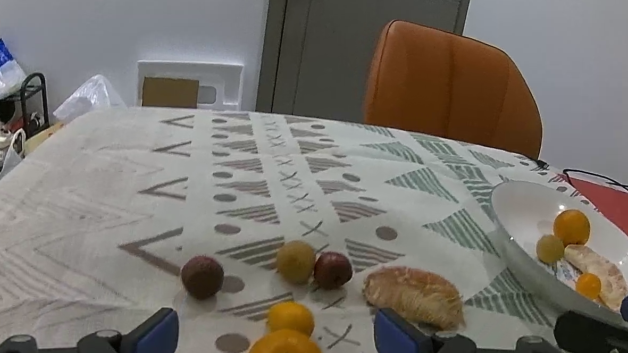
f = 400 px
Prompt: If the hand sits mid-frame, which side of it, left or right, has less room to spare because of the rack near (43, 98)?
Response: Left.

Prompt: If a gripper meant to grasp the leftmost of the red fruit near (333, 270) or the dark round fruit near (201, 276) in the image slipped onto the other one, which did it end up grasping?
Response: The red fruit.

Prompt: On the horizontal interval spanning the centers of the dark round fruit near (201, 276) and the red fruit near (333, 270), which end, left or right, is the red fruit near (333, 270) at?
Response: Right.

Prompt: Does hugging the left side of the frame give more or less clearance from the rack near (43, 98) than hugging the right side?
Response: Less.

